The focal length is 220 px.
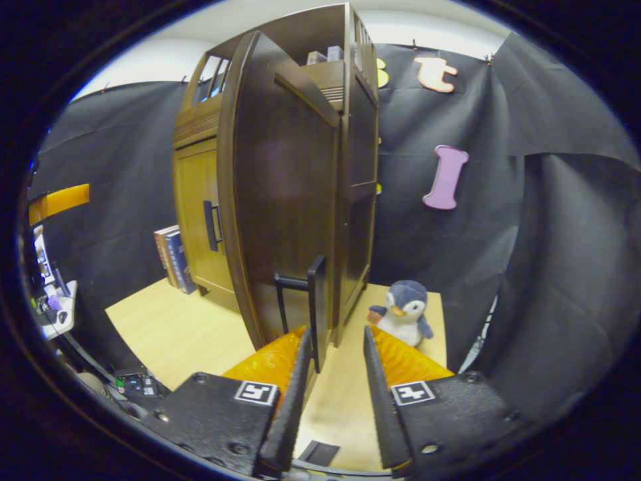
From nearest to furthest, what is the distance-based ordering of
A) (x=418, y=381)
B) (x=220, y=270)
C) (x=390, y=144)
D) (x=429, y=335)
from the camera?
(x=418, y=381) → (x=429, y=335) → (x=220, y=270) → (x=390, y=144)

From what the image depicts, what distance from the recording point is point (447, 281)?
864mm

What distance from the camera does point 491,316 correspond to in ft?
2.431

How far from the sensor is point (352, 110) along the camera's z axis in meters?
0.324

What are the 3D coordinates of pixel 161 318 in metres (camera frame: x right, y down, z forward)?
(-0.586, 0.313, 0.565)

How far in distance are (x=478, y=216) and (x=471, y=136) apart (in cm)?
40.2

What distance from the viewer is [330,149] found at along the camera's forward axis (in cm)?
31.1

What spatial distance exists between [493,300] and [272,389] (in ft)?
3.687

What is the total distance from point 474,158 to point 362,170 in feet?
2.024

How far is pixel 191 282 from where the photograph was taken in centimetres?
75.5

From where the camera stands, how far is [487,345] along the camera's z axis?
2.039 ft

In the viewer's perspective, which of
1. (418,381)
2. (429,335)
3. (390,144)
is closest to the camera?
(418,381)

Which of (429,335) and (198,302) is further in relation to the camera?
(198,302)

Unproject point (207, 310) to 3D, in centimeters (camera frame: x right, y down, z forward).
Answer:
(-41.7, 28.3, 66.5)

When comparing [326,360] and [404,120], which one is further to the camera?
[404,120]

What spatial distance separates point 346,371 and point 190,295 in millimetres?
687

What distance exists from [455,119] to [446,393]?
3.359 ft

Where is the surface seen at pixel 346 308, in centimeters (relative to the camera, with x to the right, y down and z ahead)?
(6.6, 19.8, 52.1)

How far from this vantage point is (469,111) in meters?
0.594

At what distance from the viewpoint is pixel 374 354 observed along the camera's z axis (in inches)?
3.92

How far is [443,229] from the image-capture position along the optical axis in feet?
2.649

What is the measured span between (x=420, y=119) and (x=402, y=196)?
402 mm

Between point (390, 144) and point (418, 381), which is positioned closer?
point (418, 381)
